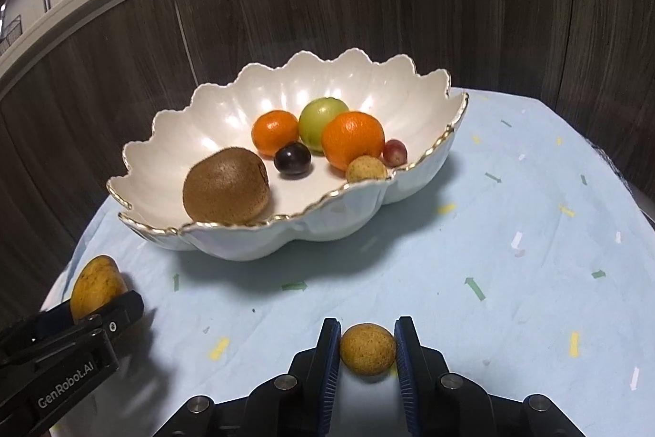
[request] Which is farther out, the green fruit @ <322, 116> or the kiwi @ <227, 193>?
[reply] The green fruit.
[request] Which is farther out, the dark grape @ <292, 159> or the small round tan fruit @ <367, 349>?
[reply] The dark grape.
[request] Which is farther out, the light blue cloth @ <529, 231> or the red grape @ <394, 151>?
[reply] The red grape.
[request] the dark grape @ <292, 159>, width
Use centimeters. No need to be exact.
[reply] Approximately 3 centimeters.
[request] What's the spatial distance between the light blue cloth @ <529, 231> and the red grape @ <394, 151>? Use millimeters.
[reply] Approximately 110 millimeters.
